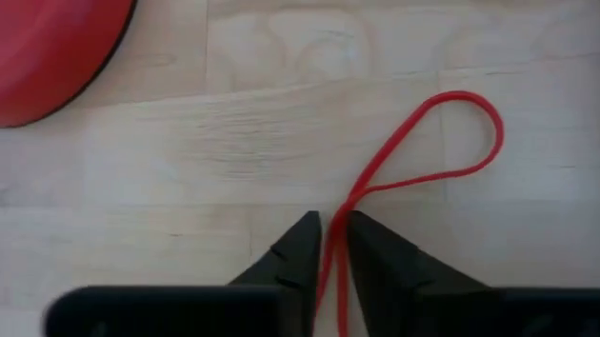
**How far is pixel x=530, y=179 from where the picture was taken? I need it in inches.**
3.6 inches.

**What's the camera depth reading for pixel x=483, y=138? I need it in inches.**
3.8 inches.

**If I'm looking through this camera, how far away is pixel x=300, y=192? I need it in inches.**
4.2 inches.

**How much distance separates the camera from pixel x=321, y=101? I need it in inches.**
4.2 inches.

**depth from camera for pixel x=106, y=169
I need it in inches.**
4.8 inches.

